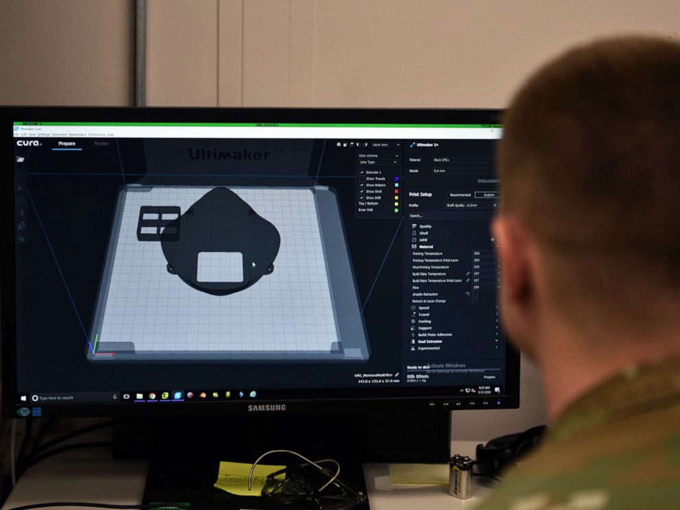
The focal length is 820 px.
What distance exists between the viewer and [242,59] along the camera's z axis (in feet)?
4.59

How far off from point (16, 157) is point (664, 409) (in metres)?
0.96

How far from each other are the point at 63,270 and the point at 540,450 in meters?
0.85

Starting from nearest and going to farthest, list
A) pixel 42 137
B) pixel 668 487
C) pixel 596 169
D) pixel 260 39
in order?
pixel 668 487 → pixel 596 169 → pixel 42 137 → pixel 260 39

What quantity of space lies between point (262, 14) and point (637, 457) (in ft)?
3.75

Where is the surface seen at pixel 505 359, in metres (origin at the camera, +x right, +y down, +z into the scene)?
(0.25, 0.16, 1.22)

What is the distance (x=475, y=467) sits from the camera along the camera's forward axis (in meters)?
1.30

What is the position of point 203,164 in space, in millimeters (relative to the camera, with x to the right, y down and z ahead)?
(-195, -128, 1160)

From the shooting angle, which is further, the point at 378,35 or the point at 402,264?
the point at 378,35

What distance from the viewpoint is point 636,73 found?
50 centimetres

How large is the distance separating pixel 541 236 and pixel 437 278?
674 mm

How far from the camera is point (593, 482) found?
1.33 feet

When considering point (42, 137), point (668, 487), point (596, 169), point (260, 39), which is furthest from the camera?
point (260, 39)

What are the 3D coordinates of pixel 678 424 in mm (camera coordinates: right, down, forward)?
(175, 87, 420)

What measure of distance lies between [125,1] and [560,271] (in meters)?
1.09

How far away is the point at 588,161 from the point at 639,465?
0.59 ft

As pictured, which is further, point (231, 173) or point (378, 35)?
point (378, 35)

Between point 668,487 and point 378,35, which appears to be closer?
point 668,487

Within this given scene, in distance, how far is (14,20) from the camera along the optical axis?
1.36 metres

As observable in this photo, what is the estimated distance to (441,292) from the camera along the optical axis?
120 cm

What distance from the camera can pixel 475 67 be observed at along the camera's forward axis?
143 centimetres

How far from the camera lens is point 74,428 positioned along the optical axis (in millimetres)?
1410

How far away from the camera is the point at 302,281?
1180 millimetres
